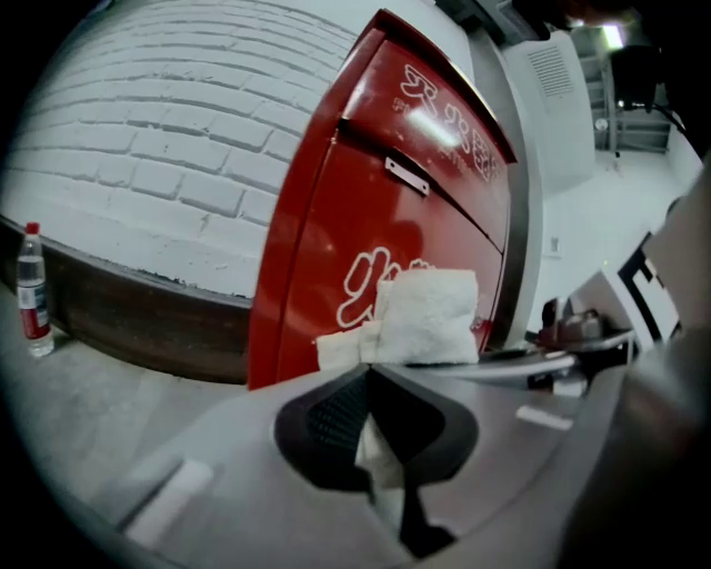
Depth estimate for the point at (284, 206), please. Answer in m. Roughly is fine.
0.08 m
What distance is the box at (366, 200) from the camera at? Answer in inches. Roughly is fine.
4 in
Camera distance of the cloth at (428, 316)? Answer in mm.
95 mm
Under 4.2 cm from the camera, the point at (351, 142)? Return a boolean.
False
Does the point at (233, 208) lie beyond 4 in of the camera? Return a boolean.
True
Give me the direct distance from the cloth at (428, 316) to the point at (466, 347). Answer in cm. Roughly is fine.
3 cm
